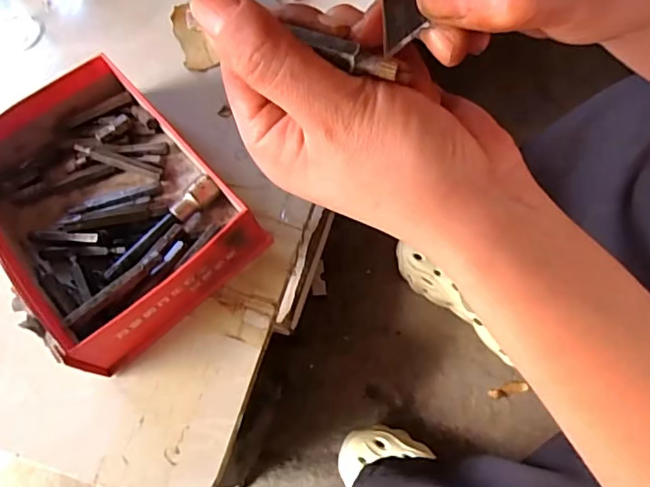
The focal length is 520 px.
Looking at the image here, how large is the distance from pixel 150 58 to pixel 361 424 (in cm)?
55.5

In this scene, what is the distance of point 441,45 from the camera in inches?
6.36

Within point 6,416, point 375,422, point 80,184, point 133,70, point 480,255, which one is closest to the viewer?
point 480,255

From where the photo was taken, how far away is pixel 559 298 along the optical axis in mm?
183

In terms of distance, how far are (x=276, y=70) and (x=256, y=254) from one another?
24.7cm

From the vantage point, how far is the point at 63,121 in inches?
17.51

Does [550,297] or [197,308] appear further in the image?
[197,308]

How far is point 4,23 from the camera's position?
0.521 metres

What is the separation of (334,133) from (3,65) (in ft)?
1.639

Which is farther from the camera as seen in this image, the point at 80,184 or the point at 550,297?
the point at 80,184

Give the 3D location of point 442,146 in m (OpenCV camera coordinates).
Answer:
(0.038, -0.031, 0.167)

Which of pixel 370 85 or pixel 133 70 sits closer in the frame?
pixel 370 85

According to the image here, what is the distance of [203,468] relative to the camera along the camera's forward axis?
343 millimetres

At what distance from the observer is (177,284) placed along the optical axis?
359 millimetres

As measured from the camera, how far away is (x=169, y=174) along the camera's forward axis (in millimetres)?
432

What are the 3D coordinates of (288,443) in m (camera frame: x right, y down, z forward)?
(-0.051, 0.289, 0.769)

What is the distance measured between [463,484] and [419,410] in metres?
0.416

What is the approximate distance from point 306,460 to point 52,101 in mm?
568

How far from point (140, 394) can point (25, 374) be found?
0.088 metres

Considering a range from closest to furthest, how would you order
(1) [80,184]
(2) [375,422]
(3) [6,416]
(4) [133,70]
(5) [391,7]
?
(5) [391,7] < (3) [6,416] < (1) [80,184] < (4) [133,70] < (2) [375,422]

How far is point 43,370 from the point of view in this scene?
0.383 m

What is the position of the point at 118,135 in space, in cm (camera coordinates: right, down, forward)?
(-16.9, -8.9, 43.5)

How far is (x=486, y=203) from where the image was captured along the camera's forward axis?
0.577 ft
